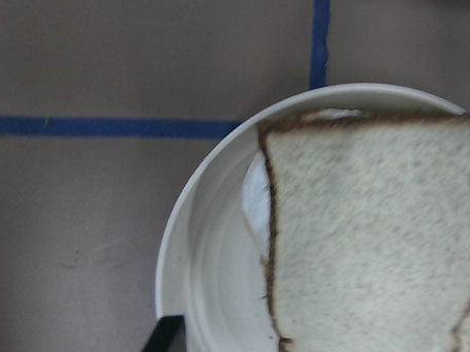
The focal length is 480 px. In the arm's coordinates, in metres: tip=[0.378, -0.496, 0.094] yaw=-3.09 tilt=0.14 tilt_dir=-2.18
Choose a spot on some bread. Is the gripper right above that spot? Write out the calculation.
Bread: pixel (381, 196)
Going straight down, the gripper lands at: (306, 277)
Offset right in the picture ≈ 0.033 m
Offset up in the picture ≈ 0.037 m
Picture right, in the arm's axes = (cos(yaw), sin(yaw)) = (cos(-3.09), sin(-3.09)) = (-0.999, -0.052)
Picture up, in the arm's axes = (-sin(yaw), cos(yaw)) = (0.052, -0.999)
Move = offset right · picture right + offset up · picture up = 0.033 · (-0.999, -0.052) + 0.037 · (0.052, -0.999) = (-0.031, -0.039) m
Target = tip + move = (0.378, -0.496) + (-0.031, -0.039) = (0.347, -0.535) m
Distance to move = √((-0.031)² + (-0.039)²) = 0.050 m
Lined up (within 0.02 m)? 0.050 ≥ 0.02, so no
